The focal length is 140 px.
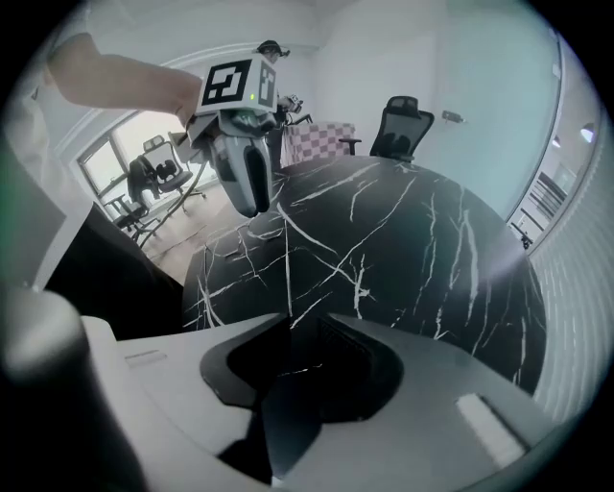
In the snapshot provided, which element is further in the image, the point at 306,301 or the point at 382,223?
the point at 382,223

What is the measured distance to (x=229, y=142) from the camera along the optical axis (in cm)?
12.6

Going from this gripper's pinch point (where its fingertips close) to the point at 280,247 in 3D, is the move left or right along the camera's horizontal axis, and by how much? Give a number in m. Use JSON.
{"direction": "left", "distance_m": 0.033}

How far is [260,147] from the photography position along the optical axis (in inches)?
7.35

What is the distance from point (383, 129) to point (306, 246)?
5.282 ft

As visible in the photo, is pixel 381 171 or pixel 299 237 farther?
pixel 381 171

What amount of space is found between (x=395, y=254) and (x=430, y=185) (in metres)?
0.328

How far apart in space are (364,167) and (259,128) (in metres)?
0.373

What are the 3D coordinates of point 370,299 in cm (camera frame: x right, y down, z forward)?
(7.4, 6.6, 15.1)

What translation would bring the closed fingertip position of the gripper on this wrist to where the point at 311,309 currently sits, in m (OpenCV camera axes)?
(0.012, 0.022, 0.044)

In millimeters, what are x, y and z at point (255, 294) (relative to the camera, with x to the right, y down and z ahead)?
(-64, 66, 168)

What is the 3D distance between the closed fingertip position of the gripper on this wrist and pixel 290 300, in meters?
0.057

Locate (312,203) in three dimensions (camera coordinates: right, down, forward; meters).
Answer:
(0.012, -0.081, 0.294)

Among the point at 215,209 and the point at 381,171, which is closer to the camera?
the point at 381,171

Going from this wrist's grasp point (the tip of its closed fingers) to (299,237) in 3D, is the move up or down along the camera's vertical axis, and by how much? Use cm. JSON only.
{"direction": "up", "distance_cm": 6.0}

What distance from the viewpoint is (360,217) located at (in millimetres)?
250

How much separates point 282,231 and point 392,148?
1458 mm

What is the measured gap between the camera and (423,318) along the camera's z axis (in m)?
0.125

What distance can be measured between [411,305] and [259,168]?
0.276 meters

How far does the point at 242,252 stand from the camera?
0.218 metres

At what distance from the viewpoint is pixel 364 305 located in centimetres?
14.8

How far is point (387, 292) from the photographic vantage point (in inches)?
6.05

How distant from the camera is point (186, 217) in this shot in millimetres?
1712

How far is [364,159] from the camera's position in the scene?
0.481m

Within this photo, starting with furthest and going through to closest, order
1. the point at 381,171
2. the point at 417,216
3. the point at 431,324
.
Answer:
the point at 381,171
the point at 417,216
the point at 431,324

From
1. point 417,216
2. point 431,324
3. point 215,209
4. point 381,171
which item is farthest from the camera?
point 215,209

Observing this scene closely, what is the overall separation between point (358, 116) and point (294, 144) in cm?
120.3
